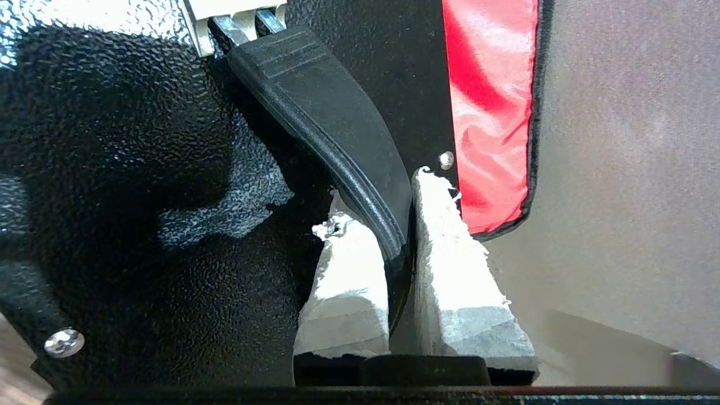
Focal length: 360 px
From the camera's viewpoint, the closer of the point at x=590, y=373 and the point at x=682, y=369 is the point at x=682, y=369.
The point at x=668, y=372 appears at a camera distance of 36.9 cm.
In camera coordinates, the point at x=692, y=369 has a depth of 34.9 cm.
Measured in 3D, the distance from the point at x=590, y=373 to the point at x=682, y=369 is 11.3 cm.
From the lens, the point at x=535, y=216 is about 39.1 cm away.
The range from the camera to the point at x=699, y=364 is 34.1 cm.
